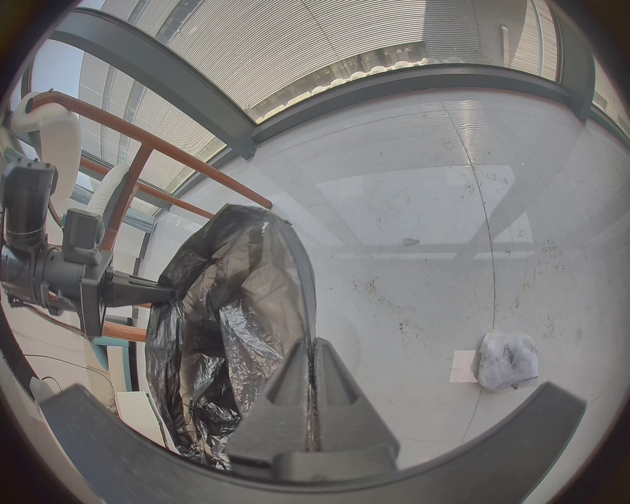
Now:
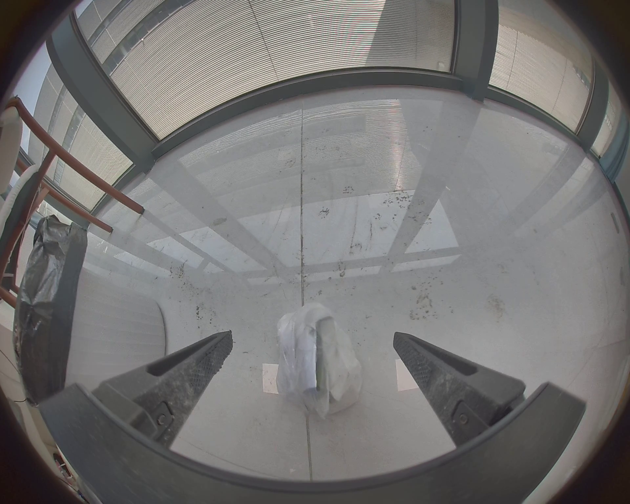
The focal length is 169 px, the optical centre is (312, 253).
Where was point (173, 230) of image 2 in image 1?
[346, 241]
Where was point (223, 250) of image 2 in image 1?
[428, 275]
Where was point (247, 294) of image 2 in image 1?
[455, 316]
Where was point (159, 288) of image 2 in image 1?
[340, 300]
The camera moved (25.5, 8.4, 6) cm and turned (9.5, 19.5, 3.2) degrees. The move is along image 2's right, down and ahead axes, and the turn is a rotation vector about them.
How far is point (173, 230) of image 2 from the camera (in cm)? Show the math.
Same point in image 1: (346, 241)
Lens distortion: too large to triangulate
Depth by eye ≈ 30.7 cm
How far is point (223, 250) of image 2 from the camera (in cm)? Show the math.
Same point in image 1: (428, 275)
Lens distortion: too large to triangulate
Depth by eye ≈ 25.3 cm
